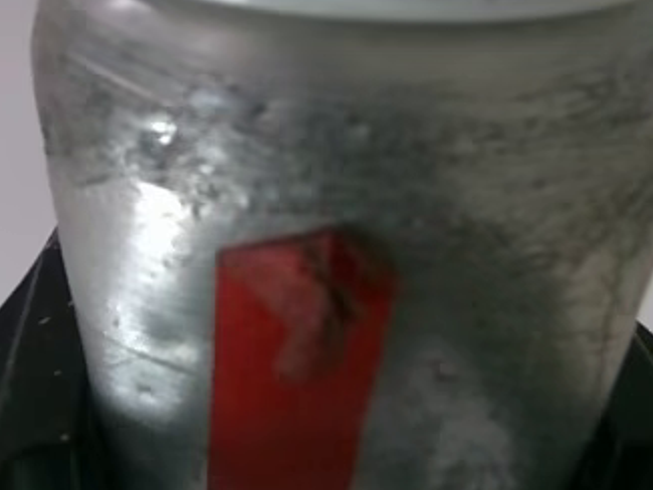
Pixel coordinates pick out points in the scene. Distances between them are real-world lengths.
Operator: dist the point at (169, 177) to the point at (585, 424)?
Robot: 3.8 cm.
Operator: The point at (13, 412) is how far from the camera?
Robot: 5.9 cm.
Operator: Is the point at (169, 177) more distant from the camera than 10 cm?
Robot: Nope.
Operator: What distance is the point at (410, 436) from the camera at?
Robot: 5.9 cm.
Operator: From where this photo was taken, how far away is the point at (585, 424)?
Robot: 6.6 cm.
